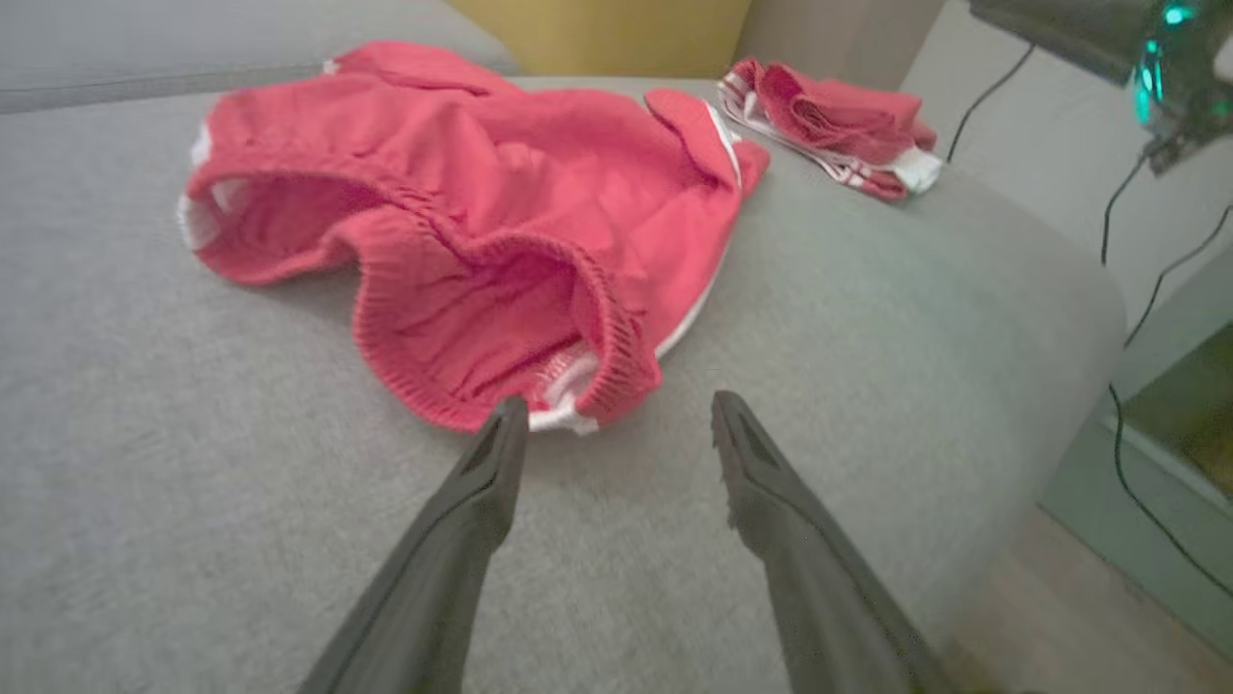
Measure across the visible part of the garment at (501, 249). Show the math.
Physical size ≈ 18.0 cm
Opposite edges: (184, 193), (710, 286)
Size in pixels = √((710 − 184)² + (286 − 193)²) = 534 px
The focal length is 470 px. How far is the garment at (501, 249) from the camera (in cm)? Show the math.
Distance = focal length × physical size / size in pixels = 470 × 18.0 / 534 = 15.8 cm
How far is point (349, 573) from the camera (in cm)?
11.9
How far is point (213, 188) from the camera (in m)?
0.149
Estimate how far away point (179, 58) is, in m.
0.395
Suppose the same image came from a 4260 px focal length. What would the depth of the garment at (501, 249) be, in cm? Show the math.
Distance = focal length × physical size / size in pixels = 4260 × 18.0 / 534 = 143.6 cm
